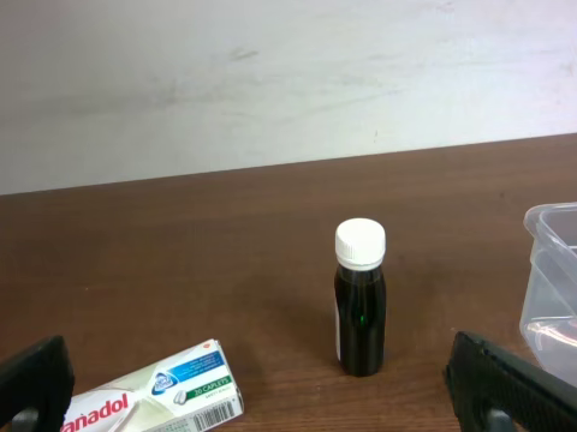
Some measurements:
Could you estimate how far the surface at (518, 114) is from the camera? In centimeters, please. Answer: about 60.6 centimeters
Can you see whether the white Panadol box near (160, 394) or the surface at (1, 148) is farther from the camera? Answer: the surface at (1, 148)
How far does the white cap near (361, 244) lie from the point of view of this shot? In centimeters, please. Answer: about 23.7 centimeters
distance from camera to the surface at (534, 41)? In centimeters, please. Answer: about 55.4 centimeters
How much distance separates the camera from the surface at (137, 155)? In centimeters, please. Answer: about 61.4 centimeters
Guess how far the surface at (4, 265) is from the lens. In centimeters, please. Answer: about 44.7 centimeters
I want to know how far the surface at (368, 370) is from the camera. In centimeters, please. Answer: about 27.8 centimeters
